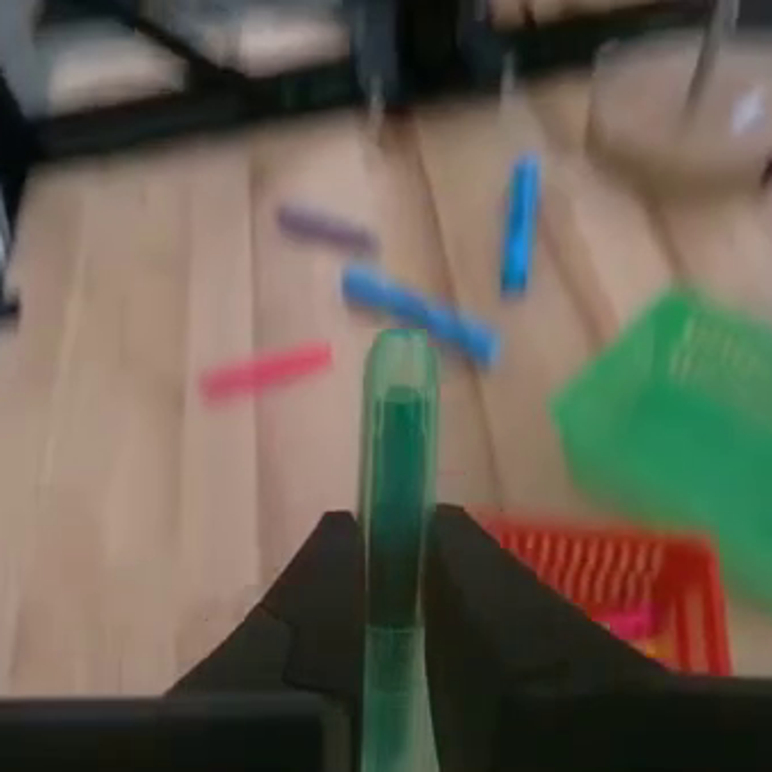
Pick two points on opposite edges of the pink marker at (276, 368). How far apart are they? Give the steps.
Actual size ~ 8.6 cm
Edge pixels: (201, 389), (329, 354)
Size in the image = sqrt((329 - 201)**2 + (389 - 354)**2) = 133 px
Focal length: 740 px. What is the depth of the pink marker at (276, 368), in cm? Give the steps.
Depth = focal length * actual size / size in the image = 740 * 8.6 / 133 = 47.8 cm
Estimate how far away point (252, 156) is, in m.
0.614
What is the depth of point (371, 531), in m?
0.096
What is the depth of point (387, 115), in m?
0.615
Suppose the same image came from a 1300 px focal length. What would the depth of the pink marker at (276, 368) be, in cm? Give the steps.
Depth = focal length * actual size / size in the image = 1300 * 8.6 / 133 = 84.1 cm
